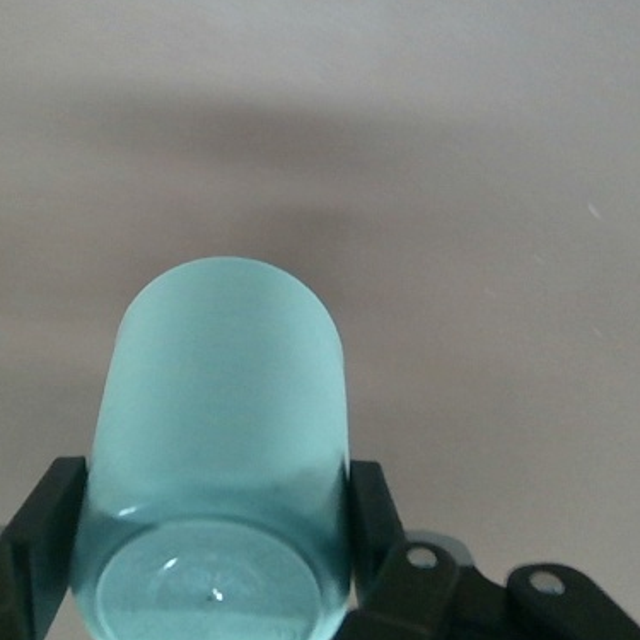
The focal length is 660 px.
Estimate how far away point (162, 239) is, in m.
0.405
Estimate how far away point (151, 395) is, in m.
0.150
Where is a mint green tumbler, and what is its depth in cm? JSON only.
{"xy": [210, 555], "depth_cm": 12.2}
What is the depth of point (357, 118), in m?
0.379
